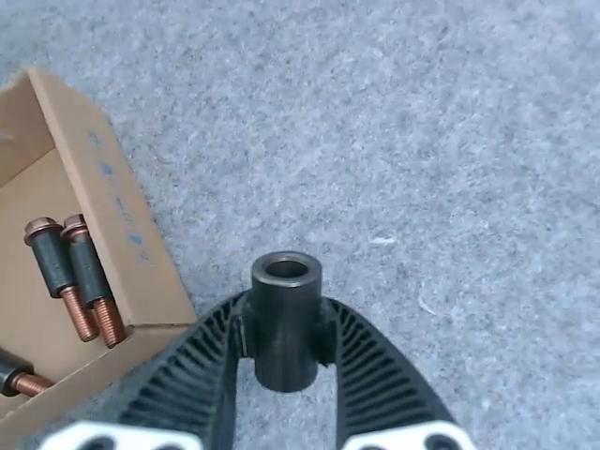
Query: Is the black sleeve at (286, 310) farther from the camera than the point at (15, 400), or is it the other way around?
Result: the point at (15, 400)
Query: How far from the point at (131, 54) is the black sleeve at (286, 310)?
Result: 22.9 cm
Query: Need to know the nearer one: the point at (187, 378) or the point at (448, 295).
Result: the point at (187, 378)
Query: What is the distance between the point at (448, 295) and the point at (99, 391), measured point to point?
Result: 18.5 cm
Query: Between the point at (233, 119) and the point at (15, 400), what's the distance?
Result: 19.8 cm
